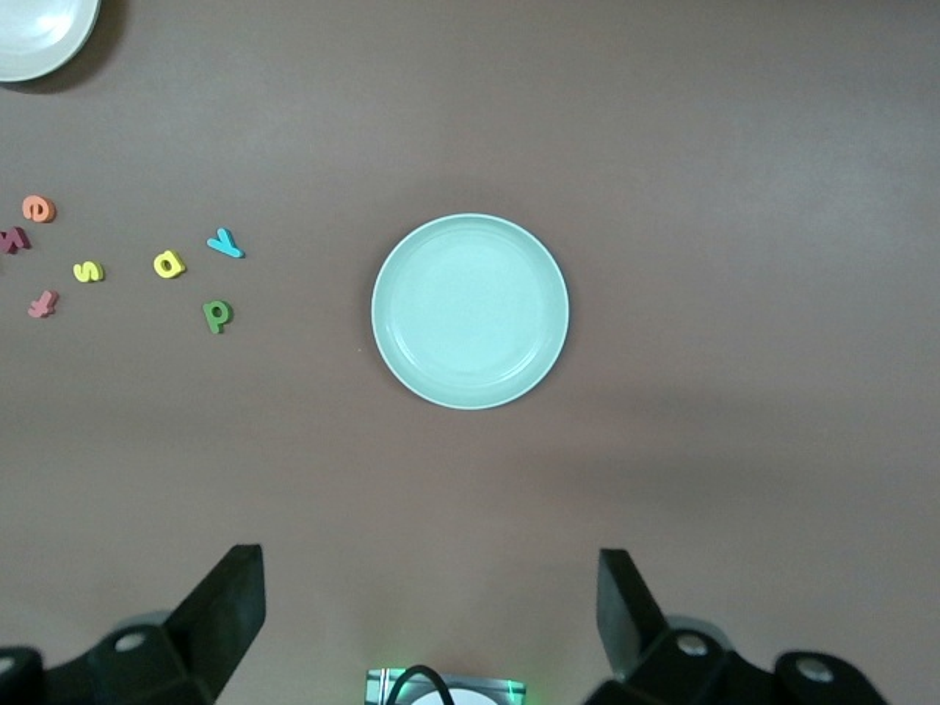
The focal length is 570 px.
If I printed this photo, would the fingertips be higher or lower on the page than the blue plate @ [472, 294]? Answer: lower
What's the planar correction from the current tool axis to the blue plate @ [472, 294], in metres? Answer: 0.013 m to the right, 0.072 m up
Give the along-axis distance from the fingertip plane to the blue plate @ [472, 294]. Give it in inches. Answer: 17.1 in
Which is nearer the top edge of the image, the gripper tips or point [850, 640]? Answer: the gripper tips
